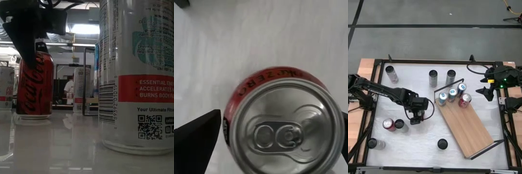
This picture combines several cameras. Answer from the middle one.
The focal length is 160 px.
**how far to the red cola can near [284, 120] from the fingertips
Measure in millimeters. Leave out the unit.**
31

